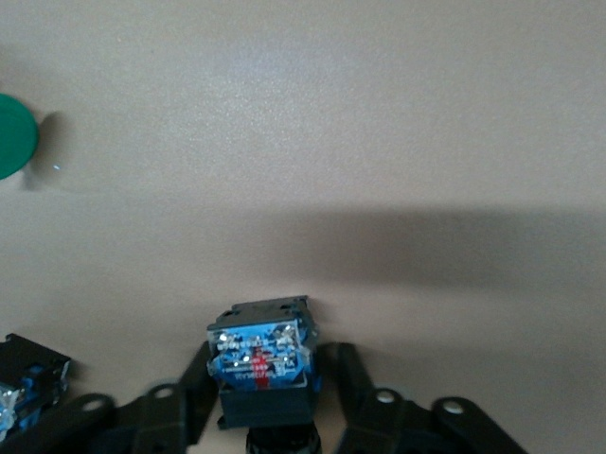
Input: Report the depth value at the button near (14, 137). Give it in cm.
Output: 14.6 centimetres
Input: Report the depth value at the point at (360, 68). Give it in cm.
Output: 13.5 centimetres
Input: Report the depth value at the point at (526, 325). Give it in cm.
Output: 13.9 centimetres
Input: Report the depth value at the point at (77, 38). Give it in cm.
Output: 14.8 centimetres
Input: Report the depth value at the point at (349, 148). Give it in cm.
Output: 13.9 centimetres
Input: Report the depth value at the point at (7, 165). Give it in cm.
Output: 14.8 centimetres
